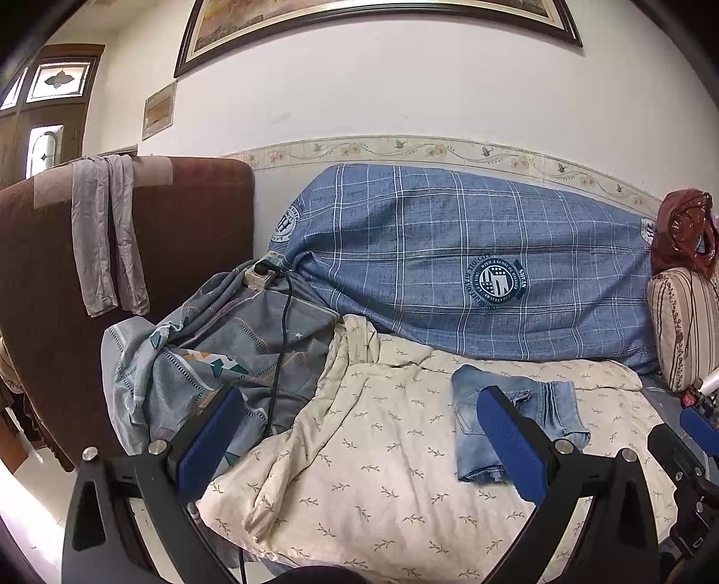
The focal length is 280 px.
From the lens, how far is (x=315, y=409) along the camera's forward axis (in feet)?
1.456

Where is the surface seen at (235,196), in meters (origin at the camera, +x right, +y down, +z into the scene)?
(-0.459, -0.419, 0.896)

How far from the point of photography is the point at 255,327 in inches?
18.94

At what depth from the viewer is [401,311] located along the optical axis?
62.1 centimetres

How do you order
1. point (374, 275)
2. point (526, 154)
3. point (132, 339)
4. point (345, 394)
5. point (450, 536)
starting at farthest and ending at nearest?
1. point (526, 154)
2. point (374, 275)
3. point (345, 394)
4. point (132, 339)
5. point (450, 536)

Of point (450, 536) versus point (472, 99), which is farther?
point (472, 99)

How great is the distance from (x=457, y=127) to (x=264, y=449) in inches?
40.78

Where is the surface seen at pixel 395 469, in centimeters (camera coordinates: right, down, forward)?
(5.1, 22.3, 33.7)

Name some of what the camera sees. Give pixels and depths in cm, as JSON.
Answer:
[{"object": "brown headboard", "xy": [189, 234], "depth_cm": 70.5}, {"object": "grey patterned blanket", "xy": [216, 355], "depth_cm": 38.7}, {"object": "pants", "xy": [548, 409], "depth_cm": 34.5}]

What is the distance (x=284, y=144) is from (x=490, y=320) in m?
0.955

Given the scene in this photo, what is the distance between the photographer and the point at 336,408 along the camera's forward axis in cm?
46.2

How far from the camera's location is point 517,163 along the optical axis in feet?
2.432

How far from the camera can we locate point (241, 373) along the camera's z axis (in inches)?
15.14

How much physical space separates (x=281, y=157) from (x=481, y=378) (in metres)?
1.016

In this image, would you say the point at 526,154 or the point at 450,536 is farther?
the point at 526,154

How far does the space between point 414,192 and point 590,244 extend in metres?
0.509

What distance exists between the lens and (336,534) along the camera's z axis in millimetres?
243

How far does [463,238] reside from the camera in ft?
2.040
